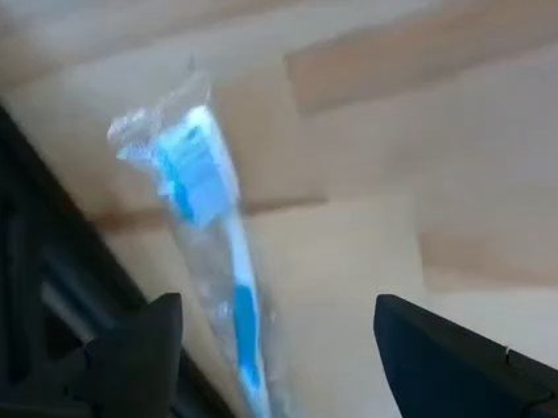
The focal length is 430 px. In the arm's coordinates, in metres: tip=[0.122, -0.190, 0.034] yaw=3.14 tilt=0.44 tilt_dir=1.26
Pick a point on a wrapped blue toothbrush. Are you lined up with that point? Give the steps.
Wrapped blue toothbrush: pixel (211, 244)
Going straight down, the gripper lands at: (281, 240)
Error right in the picture: about -0.022 m
Error up in the picture: about -0.005 m
Picture right, in the arm's axes = (cos(yaw), sin(yaw)) = (cos(3.14), sin(3.14)) = (-1.000, 0.002)
Picture up, in the arm's axes = (-sin(yaw), cos(yaw)) = (-0.002, -1.000)
Move = error right * picture right + error up * picture up = -0.022 * (-1.000, 0.002) + (-0.005) * (-0.002, -1.000) = (0.022, 0.005) m
New position = tip + move = (0.122, -0.190) + (0.022, 0.005) = (0.144, -0.185) m
Distance to move = sqrt(0.022^2 + 0.005^2) = 0.023 m
Lined up (within 0.02 m)? 0.023 >= 0.02, so no
